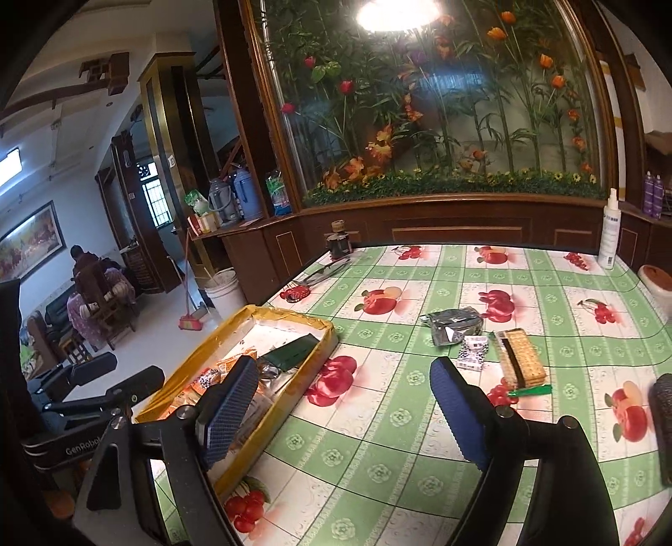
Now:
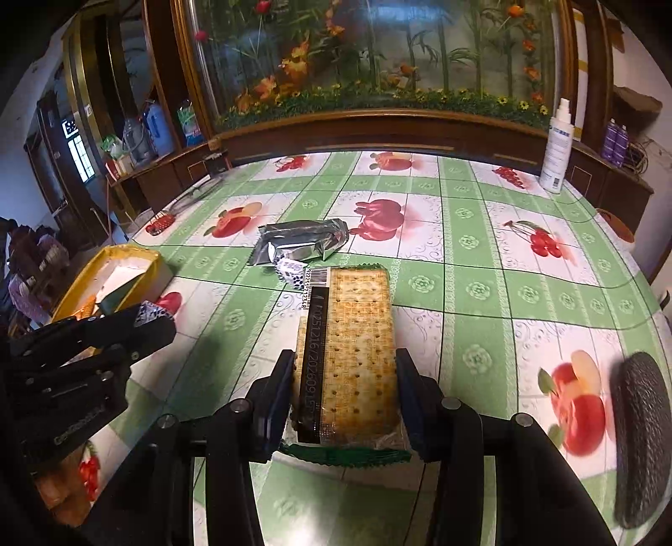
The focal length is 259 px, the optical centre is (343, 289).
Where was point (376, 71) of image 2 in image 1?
[452, 156]
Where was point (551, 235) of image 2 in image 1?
[608, 307]
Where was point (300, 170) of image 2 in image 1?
[421, 260]
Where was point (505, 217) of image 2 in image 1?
[577, 298]
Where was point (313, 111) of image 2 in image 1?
[398, 194]
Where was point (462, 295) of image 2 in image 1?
[558, 355]
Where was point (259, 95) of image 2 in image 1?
[348, 175]
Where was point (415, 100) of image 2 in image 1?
[487, 183]
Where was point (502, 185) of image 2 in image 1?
[572, 270]
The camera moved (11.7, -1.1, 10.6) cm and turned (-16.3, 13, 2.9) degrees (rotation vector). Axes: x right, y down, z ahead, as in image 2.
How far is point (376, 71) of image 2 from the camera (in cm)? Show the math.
Match in image 1: (452, 156)
Lens distortion: too large to triangulate
Depth by eye ≈ 81.1 cm
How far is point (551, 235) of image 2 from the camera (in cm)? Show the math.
Match in image 1: (608, 307)
Lens distortion: too large to triangulate
Depth by eye ≈ 24.3 cm
